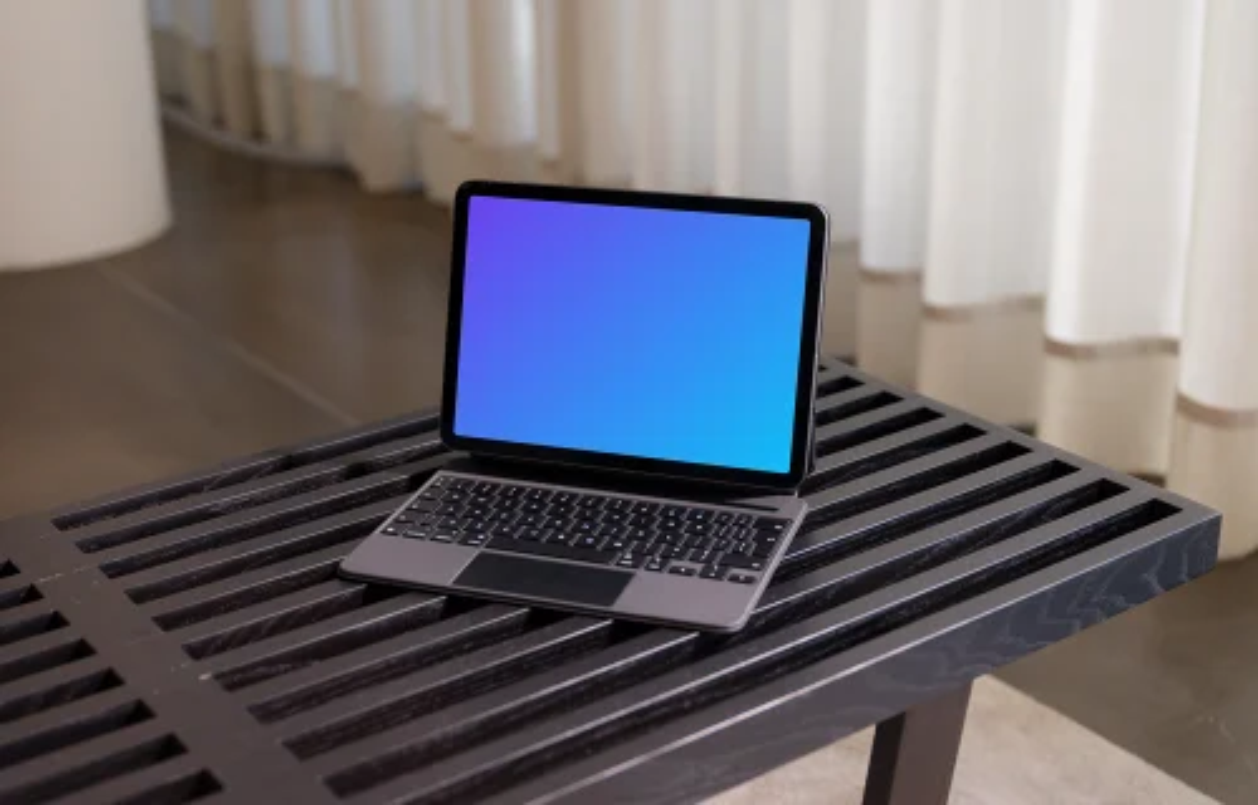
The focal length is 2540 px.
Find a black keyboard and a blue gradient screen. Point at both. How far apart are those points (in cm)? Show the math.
Black keyboard: pixel (592, 527), depth ≈ 162.7 cm
Blue gradient screen: pixel (632, 330), depth ≈ 169.6 cm
Difference across the image ≈ 13.0 cm
Depth difference = 169.6 - 162.7 = 6.9 cm
Total distance = √(difference across the image² + depth difference²) = √(13.0² + 6.9²) = 14.7 cm
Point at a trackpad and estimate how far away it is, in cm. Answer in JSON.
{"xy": [544, 579], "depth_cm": 156.2}
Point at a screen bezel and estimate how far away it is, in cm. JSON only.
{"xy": [632, 459], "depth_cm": 168.6}
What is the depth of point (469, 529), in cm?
162.9
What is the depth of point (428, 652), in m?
1.50
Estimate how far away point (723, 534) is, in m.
1.61
